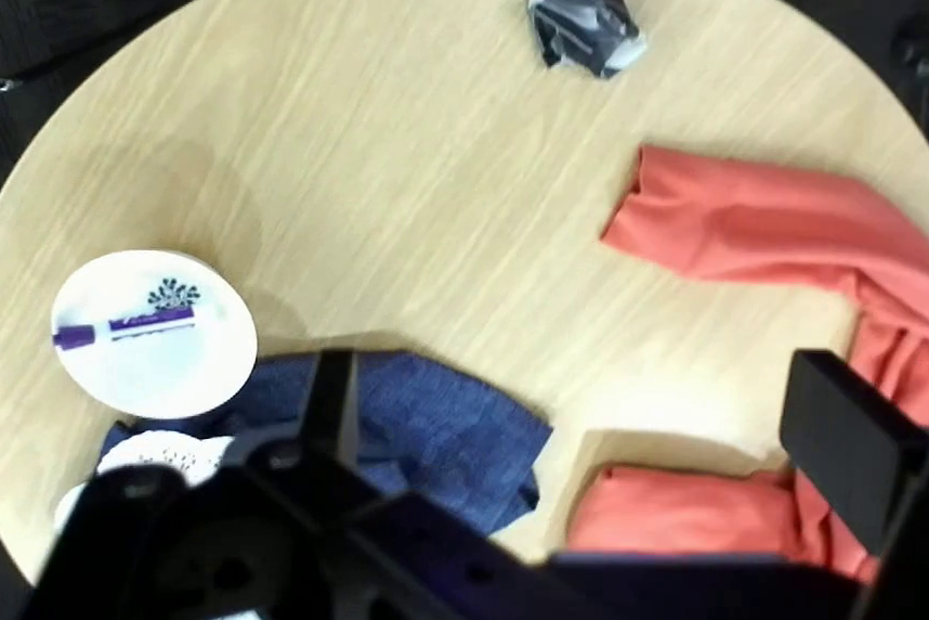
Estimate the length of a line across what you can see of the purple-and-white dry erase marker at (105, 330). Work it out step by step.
True size: about 10.2 cm
Opposite edges: (53, 339), (195, 317)
Size in pixels = sqrt((195 - 53)^2 + (339 - 317)^2) = 144 px
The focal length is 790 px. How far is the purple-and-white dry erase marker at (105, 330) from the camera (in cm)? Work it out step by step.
Depth = focal length * true size / size in pixels = 790 * 10.2 / 144 = 56.0 cm
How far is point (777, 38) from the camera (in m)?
0.57
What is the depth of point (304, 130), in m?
0.59
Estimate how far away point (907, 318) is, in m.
0.63
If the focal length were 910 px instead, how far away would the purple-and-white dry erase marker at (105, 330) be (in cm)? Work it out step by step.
Depth = focal length * true size / size in pixels = 910 * 10.2 / 144 = 64.5 cm
